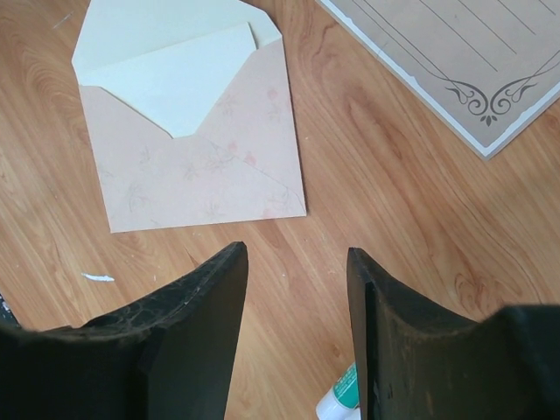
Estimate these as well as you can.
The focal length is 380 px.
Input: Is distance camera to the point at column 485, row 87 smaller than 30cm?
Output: yep
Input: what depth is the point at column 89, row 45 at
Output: 27.8cm, roughly.
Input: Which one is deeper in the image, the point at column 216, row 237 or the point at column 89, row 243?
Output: The point at column 89, row 243 is deeper.
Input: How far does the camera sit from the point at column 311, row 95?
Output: Approximately 23.0cm.
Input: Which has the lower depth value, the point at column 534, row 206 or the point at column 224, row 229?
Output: The point at column 534, row 206 is closest.
